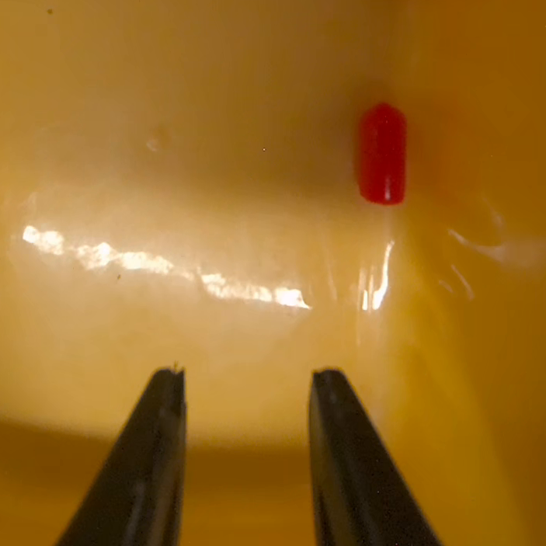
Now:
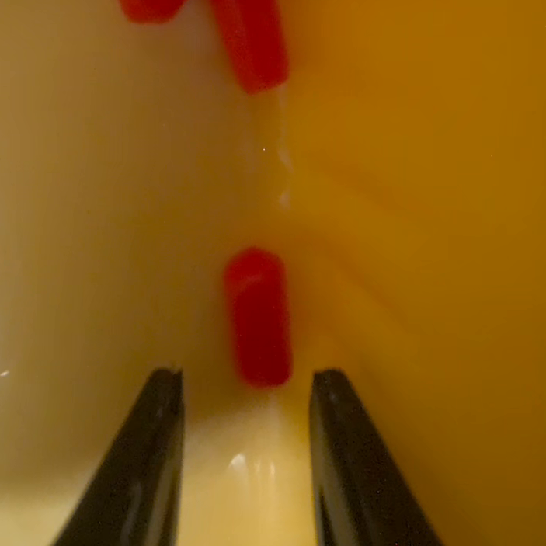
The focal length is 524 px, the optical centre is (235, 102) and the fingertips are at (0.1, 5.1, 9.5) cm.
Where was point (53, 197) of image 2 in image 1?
[252, 48]
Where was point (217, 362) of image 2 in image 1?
[350, 179]
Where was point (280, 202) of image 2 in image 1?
[407, 71]
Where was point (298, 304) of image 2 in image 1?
[411, 147]
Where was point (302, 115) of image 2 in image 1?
[432, 4]
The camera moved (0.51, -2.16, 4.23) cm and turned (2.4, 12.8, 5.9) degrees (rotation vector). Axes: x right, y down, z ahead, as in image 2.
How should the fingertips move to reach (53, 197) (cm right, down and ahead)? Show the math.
Match in image 1: (252, 48)
Lens distortion: small, but non-square pixels can throw off triangulation
Estimated depth: about 9.2 cm
Right of the camera = (x - centre x) * depth / focal length = (53 - 235) * 9.2 / 524 = -3.2 cm
Down from the camera = (y - centre y) * depth / focal length = (197 - 102) * 9.2 / 524 = 1.7 cm
Offset = (right, down, depth) - fingertips = (-3.2, 1.7, 9.2) - (0.1, 5.1, 9.5) = (-3.3, -3.4, -0.3) cm
Between the fingers? no
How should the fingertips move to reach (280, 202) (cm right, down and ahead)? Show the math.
Match in image 1: (407, 71)
Lens distortion: small, but non-square pixels can throw off triangulation
Estimated depth: about 10.1 cm
Right of the camera = (x - centre x) * depth / focal length = (280 - 235) * 10.1 / 524 = 0.9 cm
Down from the camera = (y - centre y) * depth / focal length = (202 - 102) * 10.1 / 524 = 1.9 cm
Offset = (right, down, depth) - fingertips = (0.9, 1.9, 10.1) - (0.1, 5.1, 9.5) = (0.8, -3.2, 0.6) cm
Between the fingers? no
